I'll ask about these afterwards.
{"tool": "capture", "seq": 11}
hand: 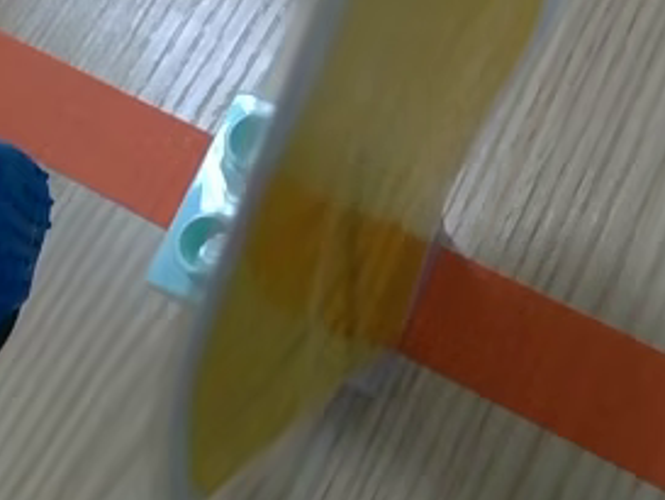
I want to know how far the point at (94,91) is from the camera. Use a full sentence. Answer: The point at (94,91) lies at roughly 189 mm from the camera.
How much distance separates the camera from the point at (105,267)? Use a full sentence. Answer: Looking through the camera, the point at (105,267) is about 179 mm away.
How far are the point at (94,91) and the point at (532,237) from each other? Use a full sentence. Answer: The point at (94,91) and the point at (532,237) sit about 90 mm from each other.
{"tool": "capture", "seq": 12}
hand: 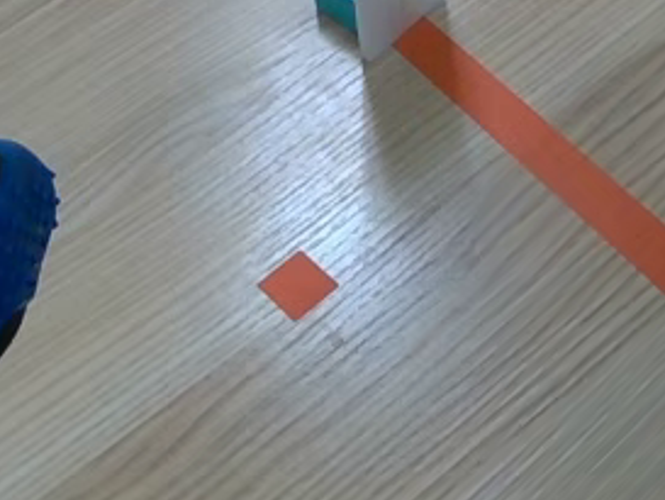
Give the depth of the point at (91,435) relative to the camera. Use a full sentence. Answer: In this image, the depth of the point at (91,435) is roughly 316 mm.
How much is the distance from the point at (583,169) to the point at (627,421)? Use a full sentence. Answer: The vector from the point at (583,169) to the point at (627,421) has a length of 92 mm.
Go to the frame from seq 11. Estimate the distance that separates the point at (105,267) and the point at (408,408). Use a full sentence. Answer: Measured in 3D, the distance from the point at (105,267) to the point at (408,408) is 61 mm.
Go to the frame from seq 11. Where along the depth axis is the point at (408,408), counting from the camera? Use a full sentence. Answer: Measured from the camera, the point at (408,408) is 164 mm away.
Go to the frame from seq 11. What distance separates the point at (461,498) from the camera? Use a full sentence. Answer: The range from the camera to the point at (461,498) is 159 mm.
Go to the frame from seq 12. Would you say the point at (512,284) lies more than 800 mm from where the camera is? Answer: No.
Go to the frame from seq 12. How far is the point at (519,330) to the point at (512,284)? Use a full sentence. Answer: The 3D distance between the point at (519,330) and the point at (512,284) comes to 17 mm.
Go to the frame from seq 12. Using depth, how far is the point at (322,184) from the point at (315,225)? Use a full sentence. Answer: The real-world distance between the point at (322,184) and the point at (315,225) is approximately 17 mm.
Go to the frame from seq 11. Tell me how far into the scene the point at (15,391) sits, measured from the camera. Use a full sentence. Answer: Along the camera's viewing axis, the point at (15,391) is 176 mm out.
